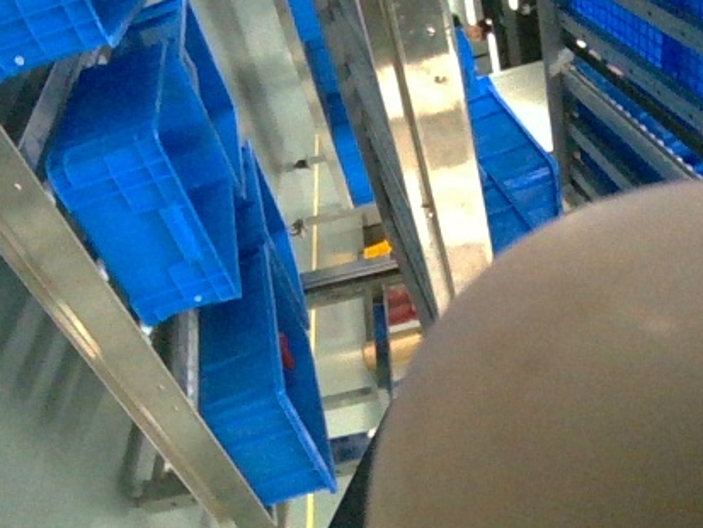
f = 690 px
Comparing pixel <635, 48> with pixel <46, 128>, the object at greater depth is pixel <635, 48>.
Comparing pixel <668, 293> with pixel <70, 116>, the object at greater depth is pixel <70, 116>.
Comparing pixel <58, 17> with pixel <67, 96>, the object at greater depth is pixel <67, 96>.
